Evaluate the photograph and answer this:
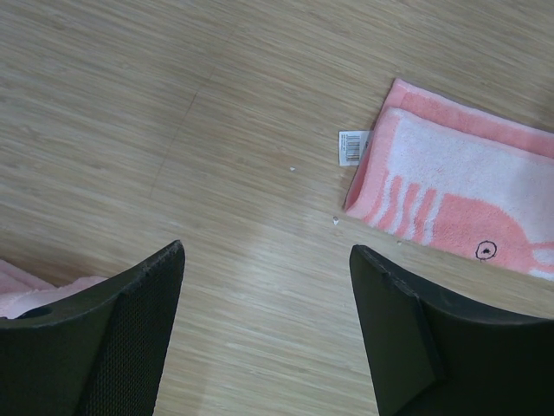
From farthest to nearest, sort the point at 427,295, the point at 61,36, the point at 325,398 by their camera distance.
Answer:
the point at 325,398 > the point at 61,36 > the point at 427,295

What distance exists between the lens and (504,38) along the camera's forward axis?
0.299m

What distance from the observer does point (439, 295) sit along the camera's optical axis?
8.9cm

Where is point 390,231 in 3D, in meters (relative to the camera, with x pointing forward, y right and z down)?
(0.310, 0.103, 0.020)

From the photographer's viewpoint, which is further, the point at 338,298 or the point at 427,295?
the point at 338,298

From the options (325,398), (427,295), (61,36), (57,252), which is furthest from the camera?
(325,398)

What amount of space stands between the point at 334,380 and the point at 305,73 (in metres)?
0.296

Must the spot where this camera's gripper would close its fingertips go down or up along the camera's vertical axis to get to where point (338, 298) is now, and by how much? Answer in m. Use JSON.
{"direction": "down", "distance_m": 0.067}

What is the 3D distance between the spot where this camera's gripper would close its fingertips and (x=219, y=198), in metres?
0.167

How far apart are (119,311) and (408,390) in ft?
0.254

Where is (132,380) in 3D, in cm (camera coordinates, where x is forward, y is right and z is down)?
(9.3, -4.0, 4.7)

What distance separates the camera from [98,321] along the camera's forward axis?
74 millimetres

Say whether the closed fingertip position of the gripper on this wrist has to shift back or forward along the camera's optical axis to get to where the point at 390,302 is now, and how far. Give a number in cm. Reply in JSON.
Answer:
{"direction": "back", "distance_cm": 4.9}

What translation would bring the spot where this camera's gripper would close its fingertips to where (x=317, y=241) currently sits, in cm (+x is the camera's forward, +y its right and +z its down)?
(16.8, 4.0, 1.1)

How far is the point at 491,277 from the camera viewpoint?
333mm

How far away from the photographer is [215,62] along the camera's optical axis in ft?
0.947

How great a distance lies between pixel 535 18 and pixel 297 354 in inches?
14.82

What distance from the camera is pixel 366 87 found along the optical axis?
0.980ft

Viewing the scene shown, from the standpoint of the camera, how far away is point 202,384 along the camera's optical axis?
333 mm

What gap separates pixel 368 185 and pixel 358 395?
8.55 inches

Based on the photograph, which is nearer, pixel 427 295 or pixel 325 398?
pixel 427 295

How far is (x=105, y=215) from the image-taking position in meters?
0.303

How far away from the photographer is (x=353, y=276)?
0.475ft

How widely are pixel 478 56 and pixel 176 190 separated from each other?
0.967 ft

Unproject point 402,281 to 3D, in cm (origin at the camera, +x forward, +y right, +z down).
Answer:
(10.0, 3.7, 2.1)

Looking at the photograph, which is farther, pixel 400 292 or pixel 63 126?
pixel 63 126

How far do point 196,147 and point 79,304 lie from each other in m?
0.232
